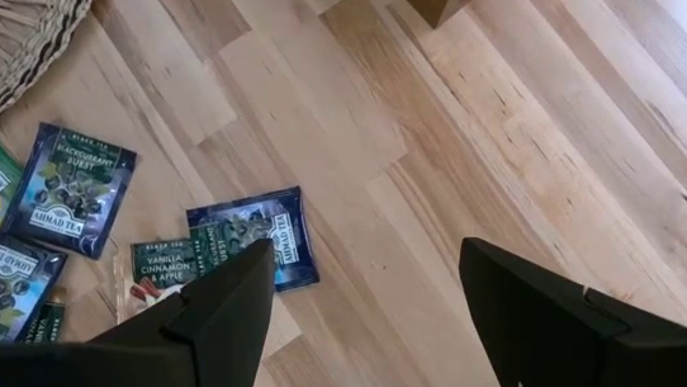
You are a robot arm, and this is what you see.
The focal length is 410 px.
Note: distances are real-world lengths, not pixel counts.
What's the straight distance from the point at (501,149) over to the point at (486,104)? 3.2 cm
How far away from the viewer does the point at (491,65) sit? 28.6 cm
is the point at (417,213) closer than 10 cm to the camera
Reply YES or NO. NO
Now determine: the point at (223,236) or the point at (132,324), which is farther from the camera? The point at (223,236)
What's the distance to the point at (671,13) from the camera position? 29.4 cm
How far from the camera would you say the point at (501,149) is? 27.8 cm
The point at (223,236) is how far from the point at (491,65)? 21.5 cm
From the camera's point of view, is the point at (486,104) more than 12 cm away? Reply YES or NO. YES
